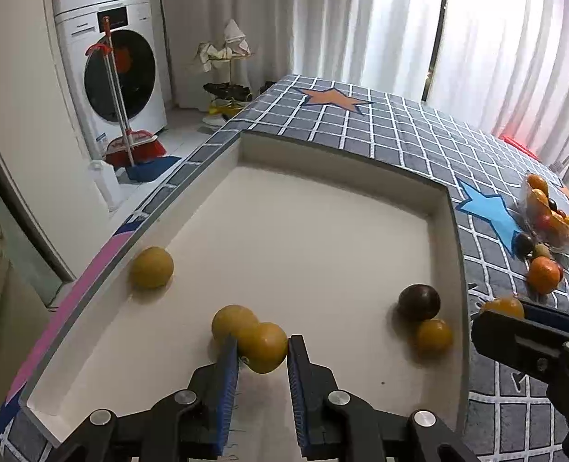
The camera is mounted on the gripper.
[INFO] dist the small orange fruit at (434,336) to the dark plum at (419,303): 22 mm.
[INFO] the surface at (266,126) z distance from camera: 360 mm.
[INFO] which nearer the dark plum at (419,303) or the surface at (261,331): The surface at (261,331).
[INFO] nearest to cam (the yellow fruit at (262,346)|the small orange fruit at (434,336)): The yellow fruit.
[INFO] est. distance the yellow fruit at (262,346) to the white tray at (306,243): 114 mm.
